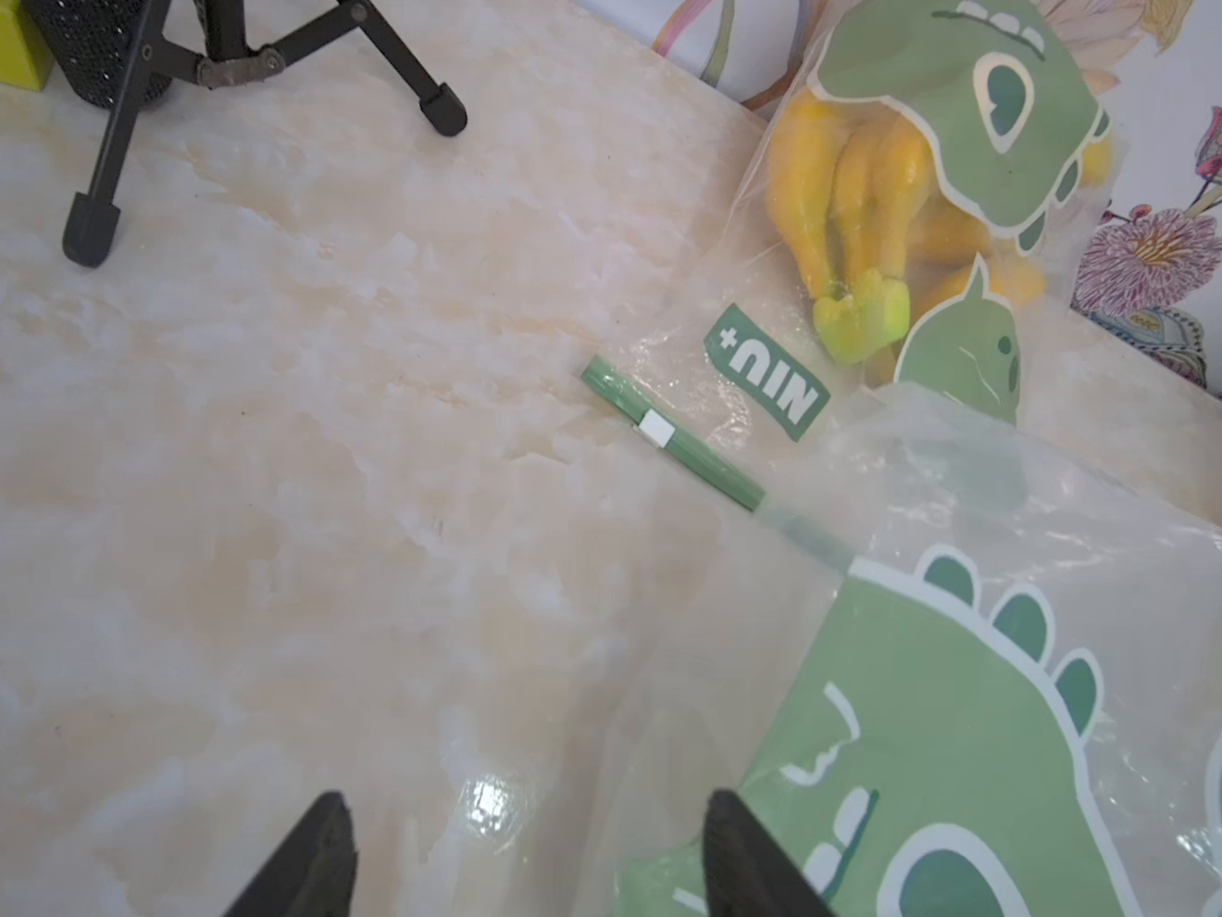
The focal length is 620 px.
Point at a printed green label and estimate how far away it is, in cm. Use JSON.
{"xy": [752, 359], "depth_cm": 26.7}
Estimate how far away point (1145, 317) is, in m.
0.470
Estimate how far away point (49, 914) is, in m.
0.152
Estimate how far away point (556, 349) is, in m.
0.272
